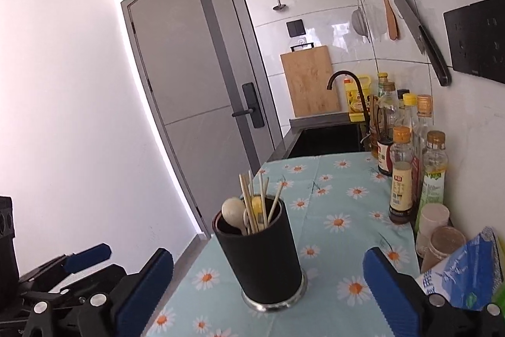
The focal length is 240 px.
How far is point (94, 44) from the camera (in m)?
1.081
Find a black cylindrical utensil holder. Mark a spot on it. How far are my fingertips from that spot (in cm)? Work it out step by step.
Where the fingertips would meet: at (268, 251), depth: about 12.9 cm
Black cylindrical utensil holder: at (264, 261), depth: about 30.9 cm
Ahead = object depth - fingertip depth = 30.9 - 12.9 = 18.0 cm
Right of the fingertips: about -0.5 cm
Down from the fingertips: about 6.5 cm
Total distance = sqrt(ahead^2 + right^2 + down^2) = sqrt(18.0^2 + (-0.5)^2 + 6.5^2) = 19.1 cm
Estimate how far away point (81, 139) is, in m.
1.111
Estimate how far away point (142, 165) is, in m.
1.579
